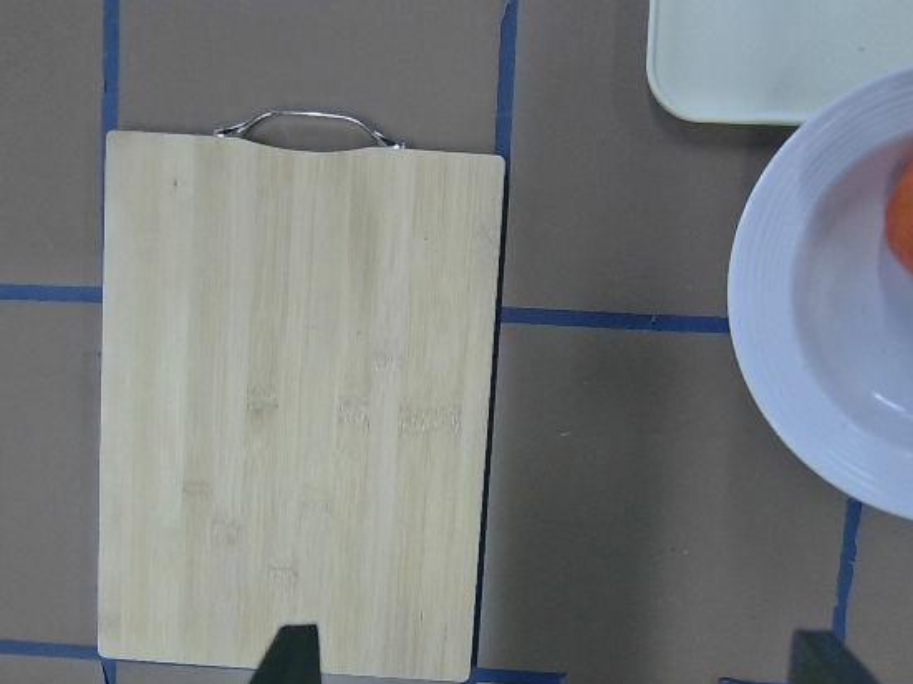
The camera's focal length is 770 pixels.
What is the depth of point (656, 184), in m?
0.47
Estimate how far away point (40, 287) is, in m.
0.48
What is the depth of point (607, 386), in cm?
48.4
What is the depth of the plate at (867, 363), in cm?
41.6
